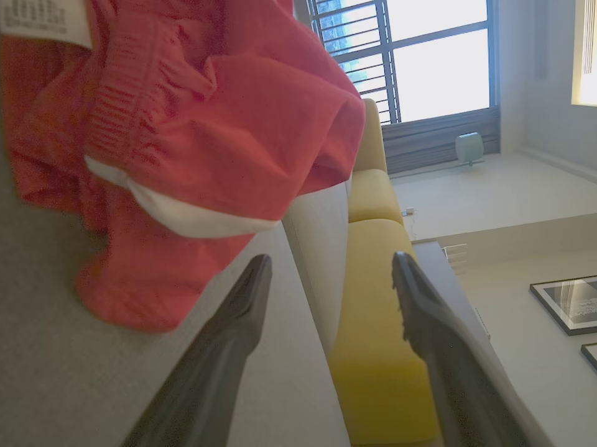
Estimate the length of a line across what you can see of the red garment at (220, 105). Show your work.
Physical size: about 15.7 cm
Opposite edges: (46, 207), (321, 46)
Size in the image = sqrt((321 - 46)^2 + (207 - 46)^2) = 319 px
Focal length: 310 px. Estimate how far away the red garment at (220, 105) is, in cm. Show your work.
Depth = focal length * physical size / size in the image = 310 * 15.7 / 319 = 15.3 cm
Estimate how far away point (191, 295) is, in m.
0.172
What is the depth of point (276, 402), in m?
0.302
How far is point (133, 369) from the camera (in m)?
0.156
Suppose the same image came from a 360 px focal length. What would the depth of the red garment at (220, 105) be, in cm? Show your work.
Depth = focal length * physical size / size in the image = 360 * 15.7 / 319 = 17.7 cm
